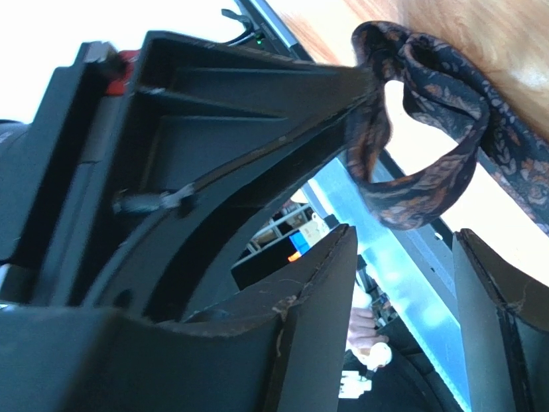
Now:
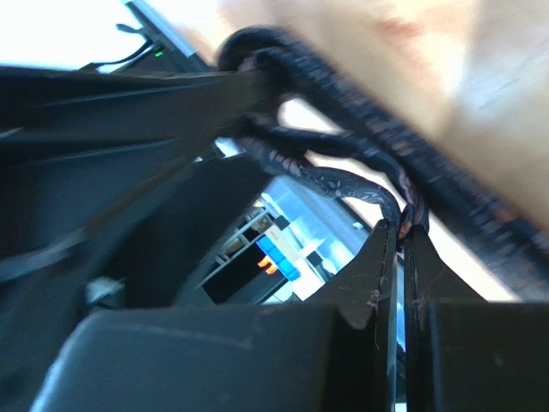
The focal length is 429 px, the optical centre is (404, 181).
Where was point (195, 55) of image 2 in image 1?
[296, 46]
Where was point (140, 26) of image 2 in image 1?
[243, 13]
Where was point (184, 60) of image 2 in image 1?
[284, 49]
